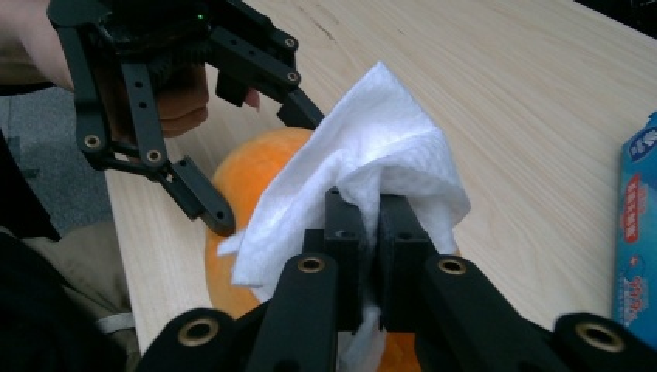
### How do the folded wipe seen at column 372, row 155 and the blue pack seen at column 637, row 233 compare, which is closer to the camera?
The nearer one is the folded wipe.

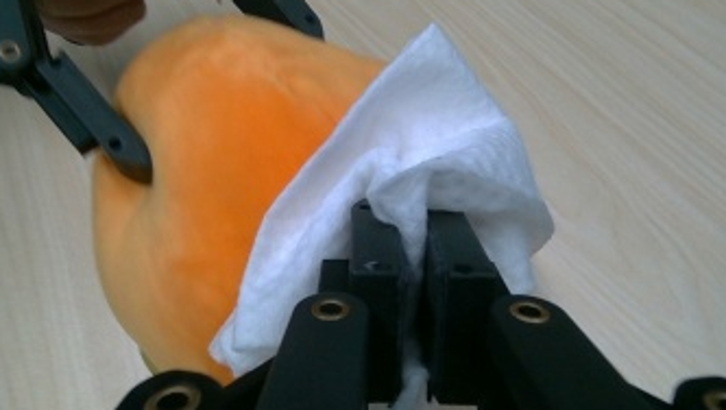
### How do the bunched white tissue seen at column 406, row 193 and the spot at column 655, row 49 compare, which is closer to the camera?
The nearer one is the bunched white tissue seen at column 406, row 193.

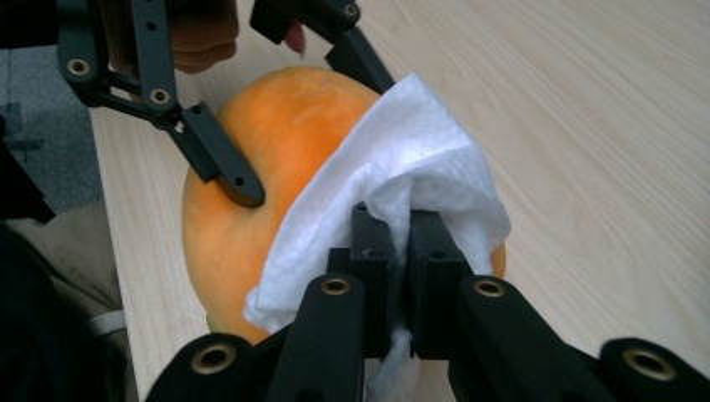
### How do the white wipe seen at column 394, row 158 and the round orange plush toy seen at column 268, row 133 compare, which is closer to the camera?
The nearer one is the white wipe.

